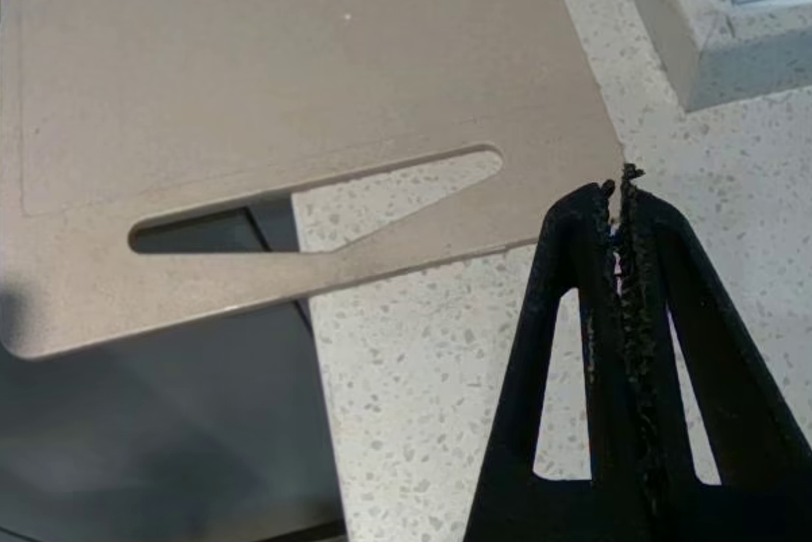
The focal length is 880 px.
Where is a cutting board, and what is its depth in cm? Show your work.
Pixel: (289, 29)
Edge pixels: (2, 57), (584, 57)
Size in pixels = 584 − 2 = 582 px
Real size ≈ 26.1 cm
Distance from the camera = focal length × real size / size in pixels = 880 × 26.1 / 582 = 39.5 cm
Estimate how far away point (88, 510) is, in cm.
78.6
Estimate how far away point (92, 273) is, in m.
0.340
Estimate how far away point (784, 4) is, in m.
0.352
